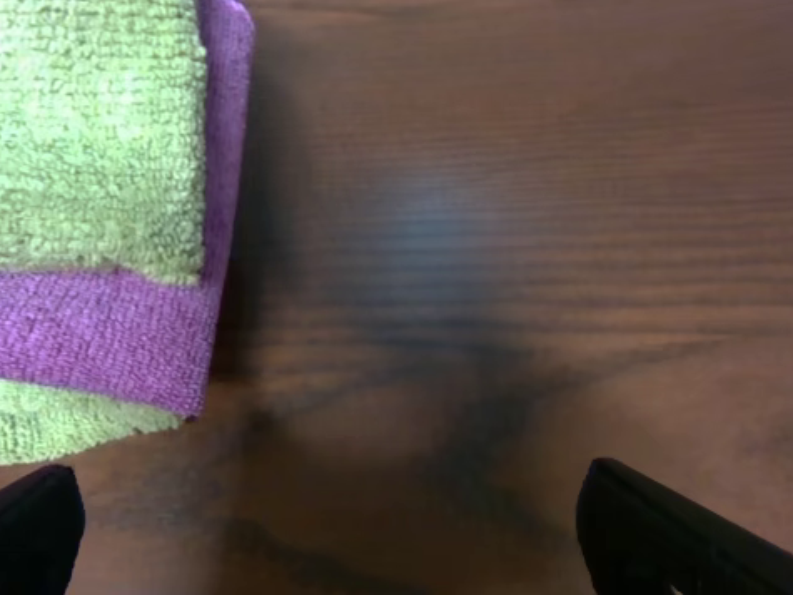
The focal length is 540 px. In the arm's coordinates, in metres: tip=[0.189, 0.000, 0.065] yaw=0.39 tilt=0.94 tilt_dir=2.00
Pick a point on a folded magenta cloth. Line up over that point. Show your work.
Folded magenta cloth: pixel (0, 320)
Spot straight below the gripper: (331, 526)
Gap right in the image ≈ -0.073 m
Gap up in the image ≈ 0.038 m
Image right, in the arm's axes = (cos(yaw), sin(yaw)) = (cos(0.39), sin(0.39)) = (0.925, 0.380)
Image up, in the arm's axes = (-sin(yaw), cos(yaw)) = (-0.380, 0.925)
Move = gap right × image right + gap up × image up = -0.073 × (0.925, 0.380) + 0.038 × (-0.380, 0.925) = (-0.082, 0.007) m
Goal = tip + move = (0.189, 0.000) + (-0.082, 0.007) = (0.107, 0.007) m
Distance to move = √((-0.082)² + 0.007²) = 0.082 m
Lined up to begin with (within 0.02 m)? 0.082 ≥ 0.02, so no
